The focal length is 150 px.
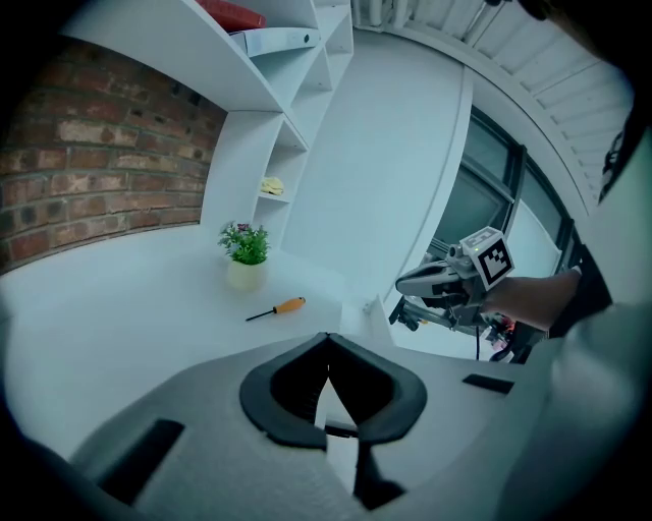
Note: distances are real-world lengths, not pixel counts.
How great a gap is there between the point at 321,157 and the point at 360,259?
0.713 metres

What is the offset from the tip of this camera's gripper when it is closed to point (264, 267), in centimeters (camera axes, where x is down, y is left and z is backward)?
(-2.5, 18.9, -31.9)

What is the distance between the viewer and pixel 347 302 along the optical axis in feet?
2.401

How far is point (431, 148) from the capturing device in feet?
2.528

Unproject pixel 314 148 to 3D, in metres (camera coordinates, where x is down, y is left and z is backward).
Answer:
(-0.700, 0.079, -0.859)

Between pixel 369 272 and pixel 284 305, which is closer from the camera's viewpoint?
pixel 284 305

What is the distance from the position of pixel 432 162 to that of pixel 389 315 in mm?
1138

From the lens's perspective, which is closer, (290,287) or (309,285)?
(290,287)

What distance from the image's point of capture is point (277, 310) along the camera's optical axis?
0.353m

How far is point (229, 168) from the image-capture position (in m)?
0.399

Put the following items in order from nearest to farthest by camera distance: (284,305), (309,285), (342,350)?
(342,350)
(284,305)
(309,285)

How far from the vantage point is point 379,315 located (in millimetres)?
610

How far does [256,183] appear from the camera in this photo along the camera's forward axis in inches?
15.79

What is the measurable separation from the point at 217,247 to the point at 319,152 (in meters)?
0.813

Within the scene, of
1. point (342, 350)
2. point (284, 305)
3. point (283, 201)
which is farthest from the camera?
point (283, 201)

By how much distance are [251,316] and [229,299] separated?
0.248 feet

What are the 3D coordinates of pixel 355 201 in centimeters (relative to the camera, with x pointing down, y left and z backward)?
(-34.7, -17.6, -91.9)

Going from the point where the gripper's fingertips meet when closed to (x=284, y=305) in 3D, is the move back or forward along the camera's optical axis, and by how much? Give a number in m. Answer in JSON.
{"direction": "forward", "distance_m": 0.264}

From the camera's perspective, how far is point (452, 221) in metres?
1.187

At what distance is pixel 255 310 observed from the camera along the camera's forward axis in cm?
33.9

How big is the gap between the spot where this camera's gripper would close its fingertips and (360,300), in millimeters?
666

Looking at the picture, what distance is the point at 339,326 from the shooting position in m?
0.403

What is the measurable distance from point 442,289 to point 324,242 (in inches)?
32.98

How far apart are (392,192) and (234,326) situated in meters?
1.016

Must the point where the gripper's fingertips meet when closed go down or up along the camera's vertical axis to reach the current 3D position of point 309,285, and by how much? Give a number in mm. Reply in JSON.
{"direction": "down", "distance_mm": 48}

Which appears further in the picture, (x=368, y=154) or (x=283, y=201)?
(x=368, y=154)

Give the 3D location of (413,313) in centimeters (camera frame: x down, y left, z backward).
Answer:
(53.3, -81.3, -129.2)
